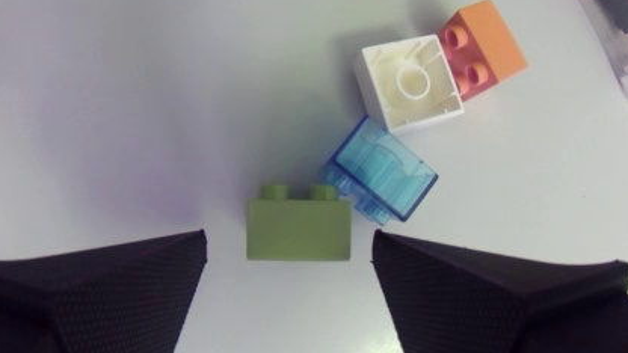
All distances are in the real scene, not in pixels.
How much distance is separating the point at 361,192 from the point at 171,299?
0.065 metres

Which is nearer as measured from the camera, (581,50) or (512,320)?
(512,320)

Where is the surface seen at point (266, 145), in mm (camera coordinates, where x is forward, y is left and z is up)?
(134, 19, 12)

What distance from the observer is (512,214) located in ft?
0.458

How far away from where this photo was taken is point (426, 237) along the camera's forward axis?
0.448ft

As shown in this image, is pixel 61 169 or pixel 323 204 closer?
pixel 323 204

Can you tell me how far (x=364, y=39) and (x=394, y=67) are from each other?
28mm

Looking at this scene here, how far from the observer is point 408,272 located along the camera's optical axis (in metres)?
0.087

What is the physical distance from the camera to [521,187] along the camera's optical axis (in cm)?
14.0

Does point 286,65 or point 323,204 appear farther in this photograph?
point 286,65

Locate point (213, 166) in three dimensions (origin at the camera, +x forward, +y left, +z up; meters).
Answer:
(0.132, 0.040, 0.004)

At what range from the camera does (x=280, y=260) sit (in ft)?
0.335

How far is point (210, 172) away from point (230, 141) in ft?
0.049

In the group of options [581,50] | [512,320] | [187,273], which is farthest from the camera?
[581,50]

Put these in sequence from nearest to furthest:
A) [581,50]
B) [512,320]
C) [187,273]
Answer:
1. [512,320]
2. [187,273]
3. [581,50]

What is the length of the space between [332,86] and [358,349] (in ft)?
0.364

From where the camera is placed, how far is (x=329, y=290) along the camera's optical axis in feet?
0.436

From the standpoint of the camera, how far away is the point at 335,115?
0.446ft

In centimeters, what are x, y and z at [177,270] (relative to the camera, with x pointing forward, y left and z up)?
(8.1, 3.5, -2.5)

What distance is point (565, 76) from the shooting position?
5.72 inches

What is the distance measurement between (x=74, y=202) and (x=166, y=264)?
0.297 feet

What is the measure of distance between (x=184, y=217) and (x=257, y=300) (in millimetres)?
44

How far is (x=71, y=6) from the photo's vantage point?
0.130m
